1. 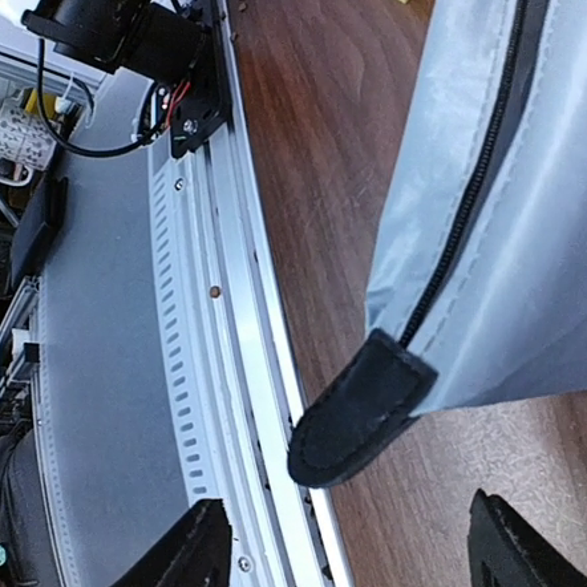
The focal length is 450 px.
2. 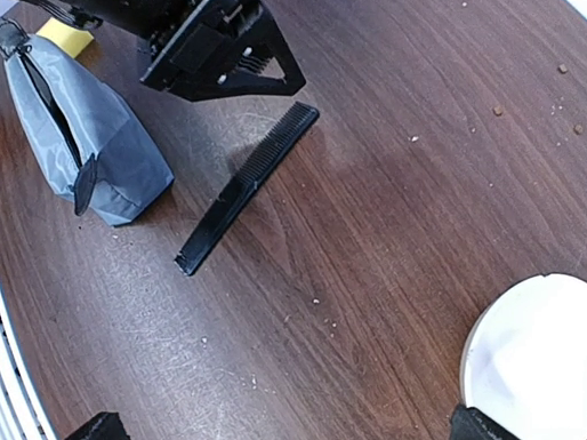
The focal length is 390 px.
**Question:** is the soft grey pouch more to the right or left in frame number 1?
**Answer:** right

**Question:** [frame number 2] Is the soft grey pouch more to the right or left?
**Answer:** left

